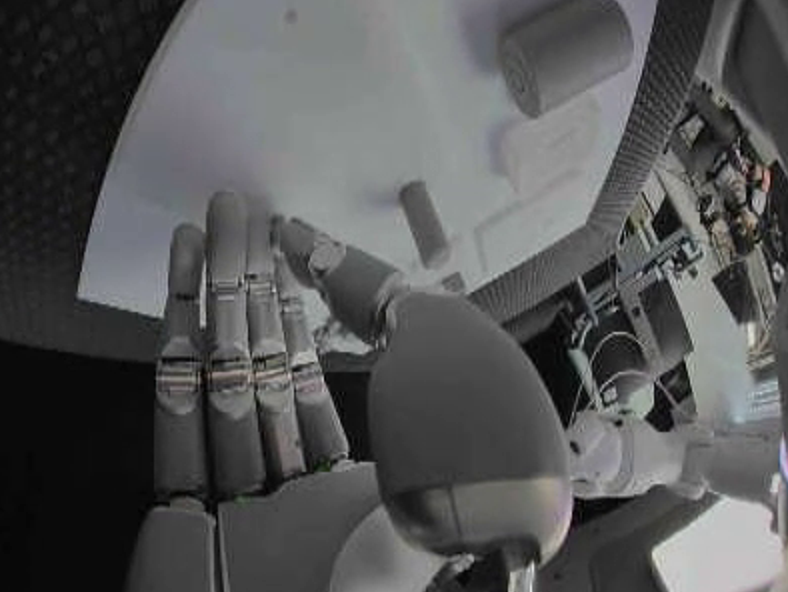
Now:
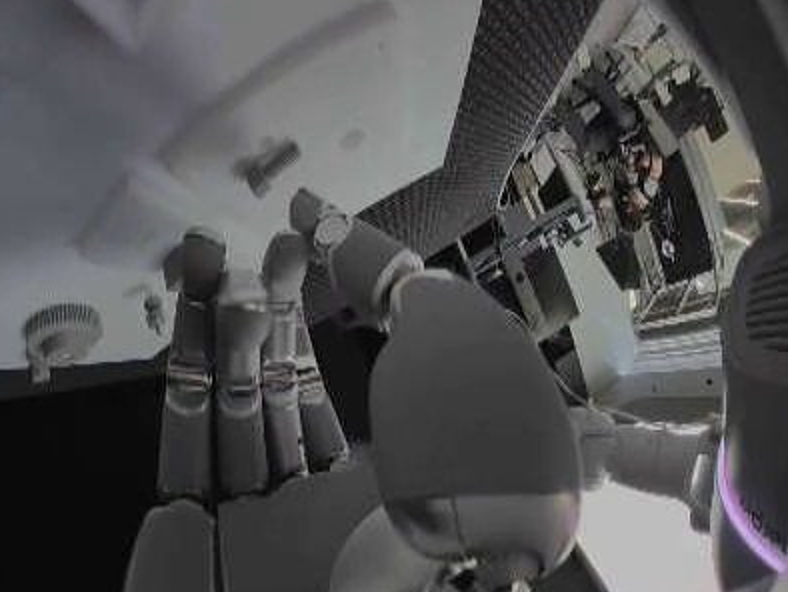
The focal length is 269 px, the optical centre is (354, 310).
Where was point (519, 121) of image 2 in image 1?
[631, 188]
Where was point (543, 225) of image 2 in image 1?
[657, 256]
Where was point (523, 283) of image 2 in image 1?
[639, 317]
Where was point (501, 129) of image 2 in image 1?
[620, 195]
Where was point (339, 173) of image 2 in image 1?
[535, 236]
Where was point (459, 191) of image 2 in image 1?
[590, 238]
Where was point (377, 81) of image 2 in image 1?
[567, 194]
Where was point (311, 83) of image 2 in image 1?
[545, 199]
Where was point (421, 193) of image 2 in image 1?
[567, 243]
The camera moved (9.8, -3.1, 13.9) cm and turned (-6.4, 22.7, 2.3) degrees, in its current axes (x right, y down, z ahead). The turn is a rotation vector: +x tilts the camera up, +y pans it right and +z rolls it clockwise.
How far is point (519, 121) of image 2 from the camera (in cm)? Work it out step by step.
Match in image 1: (631, 188)
Lens distortion: too large to triangulate
Depth ≈ 21.8 cm
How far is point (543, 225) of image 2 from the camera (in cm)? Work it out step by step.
Match in image 1: (657, 256)
Lens distortion: too large to triangulate
Depth ≈ 107.7 cm
